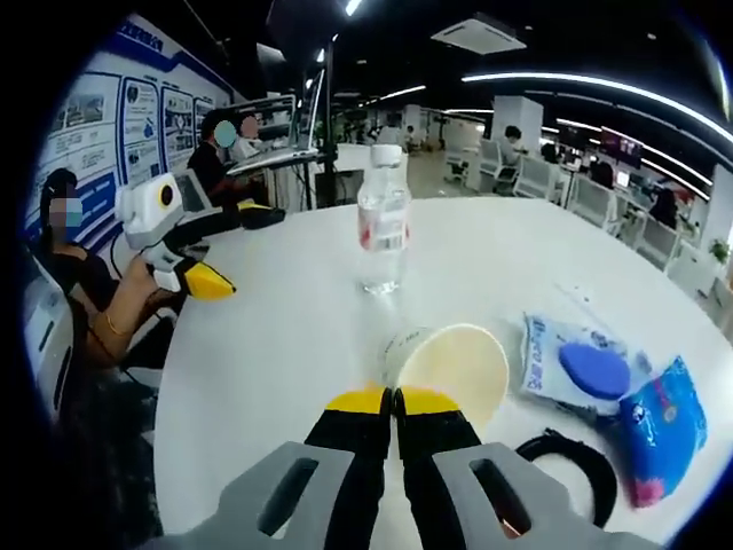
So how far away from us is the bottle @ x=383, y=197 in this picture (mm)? 238 mm
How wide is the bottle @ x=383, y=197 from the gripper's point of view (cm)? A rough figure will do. 5 cm
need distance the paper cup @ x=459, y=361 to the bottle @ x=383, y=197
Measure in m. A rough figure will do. 0.18 m
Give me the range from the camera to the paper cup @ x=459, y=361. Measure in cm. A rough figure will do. 12 cm
